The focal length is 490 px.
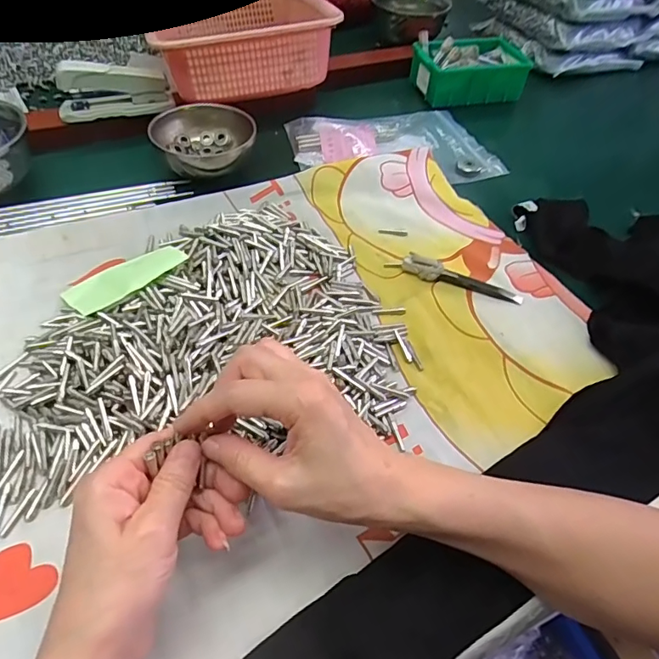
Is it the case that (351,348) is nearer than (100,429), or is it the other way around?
(100,429)

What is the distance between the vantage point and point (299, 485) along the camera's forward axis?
0.770 ft

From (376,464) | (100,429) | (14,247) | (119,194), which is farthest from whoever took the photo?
(119,194)

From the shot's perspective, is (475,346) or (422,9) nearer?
(475,346)

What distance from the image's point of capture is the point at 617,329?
0.39m

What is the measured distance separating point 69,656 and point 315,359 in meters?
0.22

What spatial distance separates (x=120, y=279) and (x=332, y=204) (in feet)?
0.73

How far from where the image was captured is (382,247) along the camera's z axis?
47.3 centimetres

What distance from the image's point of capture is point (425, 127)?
2.007 ft

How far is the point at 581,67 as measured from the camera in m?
0.73

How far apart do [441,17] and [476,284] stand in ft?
1.71

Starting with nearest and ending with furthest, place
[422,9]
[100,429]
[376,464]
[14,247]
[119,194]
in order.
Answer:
[376,464]
[100,429]
[14,247]
[119,194]
[422,9]

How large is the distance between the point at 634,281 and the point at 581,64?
0.49 meters

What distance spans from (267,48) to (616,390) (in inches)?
18.33

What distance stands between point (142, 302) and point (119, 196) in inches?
7.04

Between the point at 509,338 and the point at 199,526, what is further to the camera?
the point at 509,338

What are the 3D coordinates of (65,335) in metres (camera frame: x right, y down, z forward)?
(-0.198, 0.004, 0.368)

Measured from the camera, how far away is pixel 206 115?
0.53 meters

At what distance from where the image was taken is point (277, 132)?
0.60 m

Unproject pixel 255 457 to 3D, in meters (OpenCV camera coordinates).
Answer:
(-0.037, 0.064, 0.247)

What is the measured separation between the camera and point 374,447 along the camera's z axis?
9.78 inches

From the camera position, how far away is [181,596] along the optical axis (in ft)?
0.90

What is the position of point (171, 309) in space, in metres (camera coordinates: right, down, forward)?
(-0.123, -0.016, 0.384)
